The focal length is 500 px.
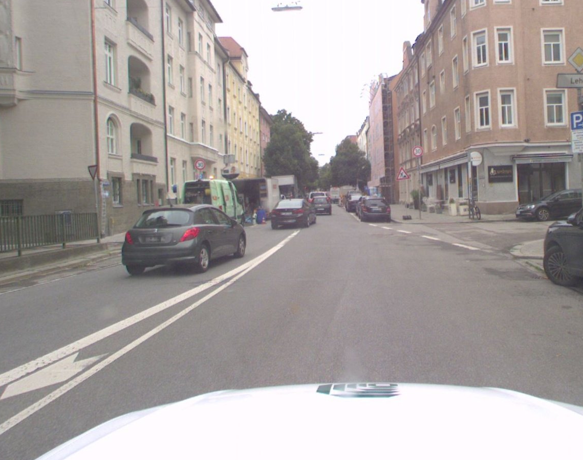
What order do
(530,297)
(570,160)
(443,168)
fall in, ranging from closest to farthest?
(530,297) < (570,160) < (443,168)

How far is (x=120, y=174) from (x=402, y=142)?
36525mm

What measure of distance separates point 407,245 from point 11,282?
9.88 meters

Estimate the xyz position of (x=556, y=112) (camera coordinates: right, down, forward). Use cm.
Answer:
(1462, -639, 2544)

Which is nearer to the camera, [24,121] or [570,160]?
[24,121]

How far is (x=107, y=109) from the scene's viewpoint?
25.7 meters

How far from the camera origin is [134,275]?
11.1 meters

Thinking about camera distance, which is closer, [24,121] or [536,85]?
[24,121]

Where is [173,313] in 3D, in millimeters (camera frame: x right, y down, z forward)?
(-1553, 1095, 7094)

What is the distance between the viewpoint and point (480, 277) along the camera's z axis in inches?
349

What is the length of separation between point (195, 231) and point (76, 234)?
657 cm

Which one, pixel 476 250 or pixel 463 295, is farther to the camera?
pixel 476 250

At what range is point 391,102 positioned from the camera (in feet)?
209

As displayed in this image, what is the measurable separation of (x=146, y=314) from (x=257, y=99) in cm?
7110

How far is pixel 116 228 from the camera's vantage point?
26221mm

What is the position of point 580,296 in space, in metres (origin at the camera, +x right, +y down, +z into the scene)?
(4.24, 0.98, 6.90)

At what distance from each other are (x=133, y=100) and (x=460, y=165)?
20.8 m

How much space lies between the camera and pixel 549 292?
7326mm

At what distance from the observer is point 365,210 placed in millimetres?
28158

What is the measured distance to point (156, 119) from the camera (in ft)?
106

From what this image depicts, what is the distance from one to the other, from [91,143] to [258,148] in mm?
53331

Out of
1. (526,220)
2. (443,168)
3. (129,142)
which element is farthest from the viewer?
(443,168)

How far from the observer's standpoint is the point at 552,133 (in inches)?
1001
